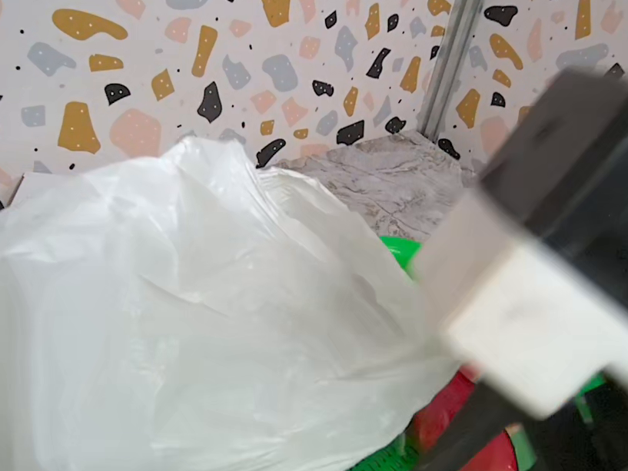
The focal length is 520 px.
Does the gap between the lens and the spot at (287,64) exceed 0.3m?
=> yes
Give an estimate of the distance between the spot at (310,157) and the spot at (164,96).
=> 0.226m
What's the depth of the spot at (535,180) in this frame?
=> 0.077m
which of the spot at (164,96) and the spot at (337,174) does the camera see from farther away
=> the spot at (337,174)
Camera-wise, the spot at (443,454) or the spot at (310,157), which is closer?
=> the spot at (443,454)
